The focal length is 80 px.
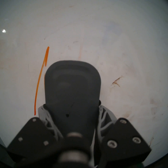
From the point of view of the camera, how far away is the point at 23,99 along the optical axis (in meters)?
0.114

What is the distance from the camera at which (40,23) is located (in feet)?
0.266

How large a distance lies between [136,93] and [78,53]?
87 millimetres

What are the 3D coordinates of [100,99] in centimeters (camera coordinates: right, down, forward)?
(2.2, 2.0, 10.5)

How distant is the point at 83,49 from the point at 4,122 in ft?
0.711

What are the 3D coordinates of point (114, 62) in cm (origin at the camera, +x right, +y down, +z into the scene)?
(3.4, -2.4, 9.0)

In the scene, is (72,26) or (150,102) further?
(150,102)

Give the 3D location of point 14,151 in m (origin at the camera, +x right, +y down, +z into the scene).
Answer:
(-0.045, 0.044, 0.038)

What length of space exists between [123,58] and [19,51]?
0.129m

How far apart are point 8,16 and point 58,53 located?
0.097 metres

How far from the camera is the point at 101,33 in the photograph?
0.269 ft

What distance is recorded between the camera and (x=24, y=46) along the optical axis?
0.090 m

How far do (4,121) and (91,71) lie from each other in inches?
8.20

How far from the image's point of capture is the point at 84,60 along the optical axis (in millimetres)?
92

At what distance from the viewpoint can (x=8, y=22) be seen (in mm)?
79

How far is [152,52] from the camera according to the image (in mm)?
84

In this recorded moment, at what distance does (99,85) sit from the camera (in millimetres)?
95

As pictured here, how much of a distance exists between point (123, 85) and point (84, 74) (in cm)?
5.0

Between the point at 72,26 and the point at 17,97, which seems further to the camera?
the point at 17,97

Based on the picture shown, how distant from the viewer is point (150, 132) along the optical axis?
119mm
